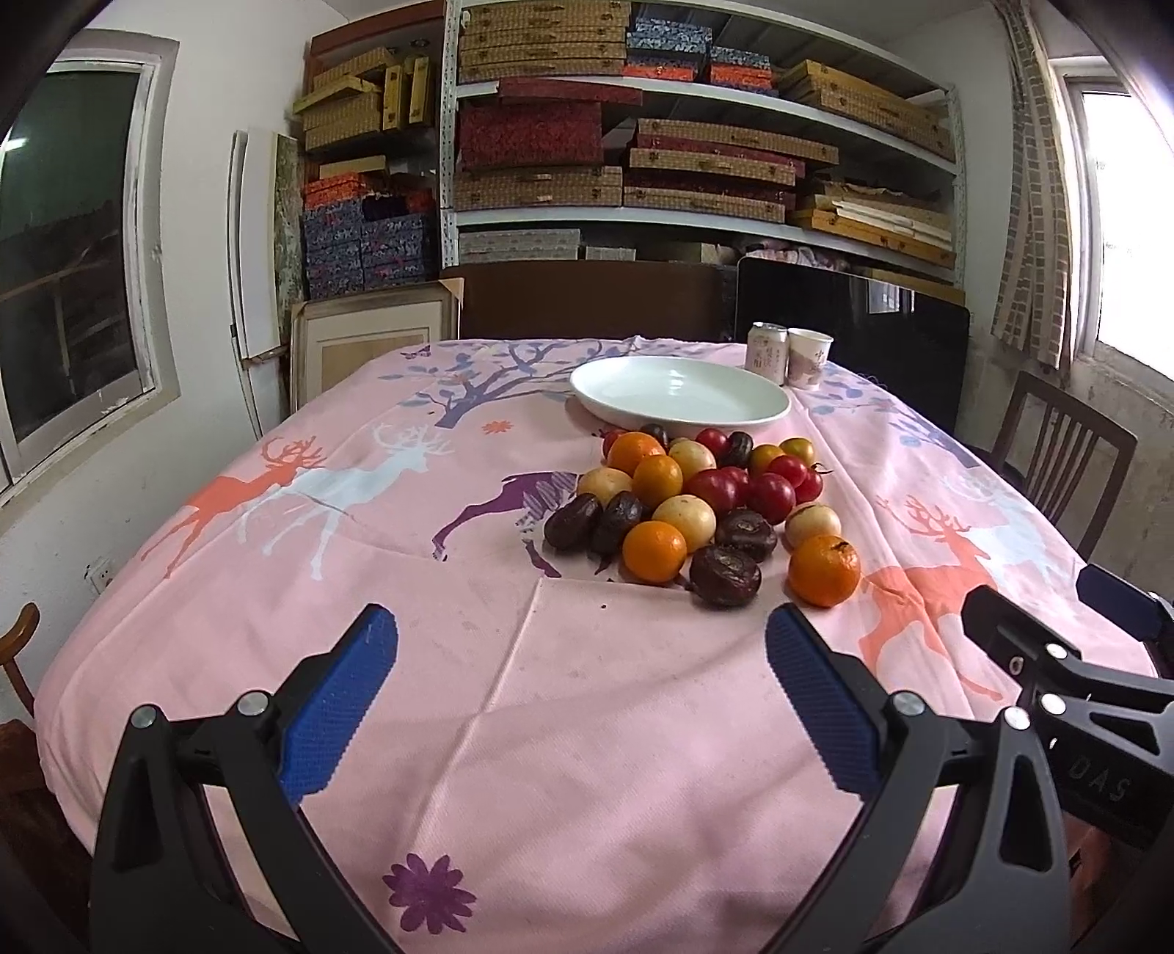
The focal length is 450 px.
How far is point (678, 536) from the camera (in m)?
0.264
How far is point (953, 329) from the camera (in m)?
1.149
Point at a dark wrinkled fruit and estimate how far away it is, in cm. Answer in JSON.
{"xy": [723, 574], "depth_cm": 24.0}
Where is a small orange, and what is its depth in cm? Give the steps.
Location: (654, 544)
Edges: (627, 533), (680, 569)
Size in the image = sqrt((680 - 627)^2 + (569 - 533)^2) = 64 px
Real size: about 3.8 cm
Distance = focal length * real size / size in the image = 450 * 3.8 / 64 = 26.7 cm
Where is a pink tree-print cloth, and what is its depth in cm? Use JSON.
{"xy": [577, 743], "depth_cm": 16.4}
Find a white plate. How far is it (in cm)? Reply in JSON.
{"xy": [687, 395], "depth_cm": 55.6}
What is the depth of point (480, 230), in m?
1.296
